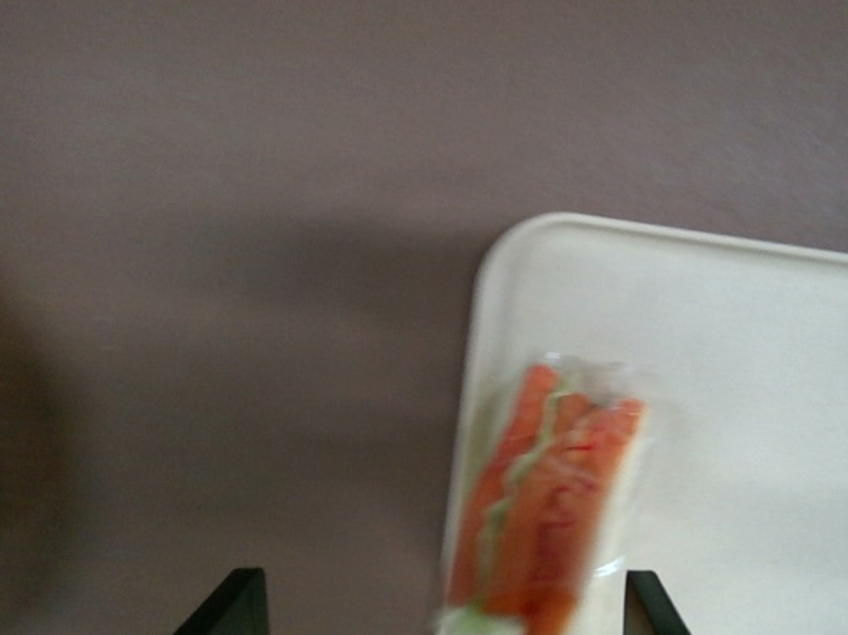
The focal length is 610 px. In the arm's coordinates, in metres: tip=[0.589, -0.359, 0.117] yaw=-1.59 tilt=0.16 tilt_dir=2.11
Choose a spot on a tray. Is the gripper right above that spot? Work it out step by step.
Tray: at (812, 524)
Going straight down, the gripper lands at: (493, 459)
Error right in the image ~ 0.139 m
Error up in the image ~ -0.038 m
Image right, in the arm's axes = (cos(yaw), sin(yaw)) = (cos(-1.59), sin(-1.59)) = (-0.019, -1.000)
Image up, in the arm's axes = (-sin(yaw), cos(yaw)) = (1.000, -0.019)
Move = error right * image right + error up * image up = 0.139 * (-0.019, -1.000) + (-0.038) * (1.000, -0.019) = (-0.041, -0.138) m
New position = tip + move = (0.589, -0.359) + (-0.041, -0.138) = (0.548, -0.497) m
Length of the move = sqrt((-0.041)**2 + (-0.138)**2) = 0.144 m
Lined up (within 0.02 m)? 0.144 >= 0.02, so no
